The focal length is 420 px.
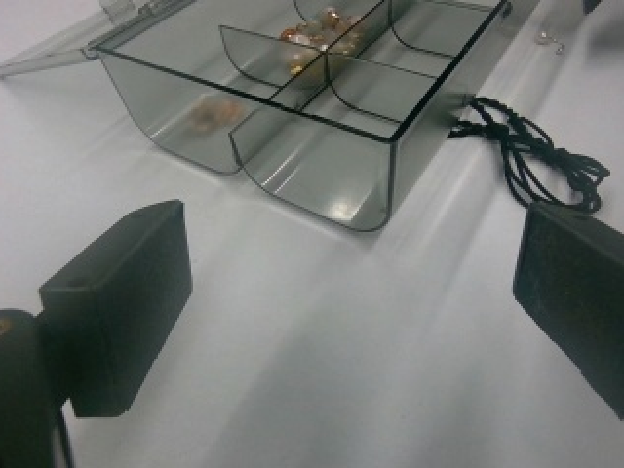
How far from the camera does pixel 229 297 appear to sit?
0.136 m

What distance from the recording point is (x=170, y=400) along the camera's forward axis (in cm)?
11.7

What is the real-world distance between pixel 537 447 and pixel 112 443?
10.7 centimetres

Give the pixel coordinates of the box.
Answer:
(301, 108)

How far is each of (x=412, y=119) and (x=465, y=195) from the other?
5.4 cm

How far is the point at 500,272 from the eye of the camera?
13.1 centimetres

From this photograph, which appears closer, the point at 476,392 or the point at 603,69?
the point at 476,392

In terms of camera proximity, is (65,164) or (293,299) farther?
(65,164)

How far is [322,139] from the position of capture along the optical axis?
11.9 cm

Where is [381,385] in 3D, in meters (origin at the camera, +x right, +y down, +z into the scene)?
(0.019, 0.041, 0.113)

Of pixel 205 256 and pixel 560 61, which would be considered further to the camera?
pixel 560 61

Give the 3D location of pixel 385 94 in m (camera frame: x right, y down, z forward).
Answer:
(0.030, -0.058, 0.174)

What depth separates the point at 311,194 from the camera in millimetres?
144

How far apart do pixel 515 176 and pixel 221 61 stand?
0.480 ft

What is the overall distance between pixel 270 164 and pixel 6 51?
8.99 inches

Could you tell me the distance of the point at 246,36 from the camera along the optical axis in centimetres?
19.4

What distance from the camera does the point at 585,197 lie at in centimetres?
14.3

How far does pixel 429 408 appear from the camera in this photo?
10.8cm
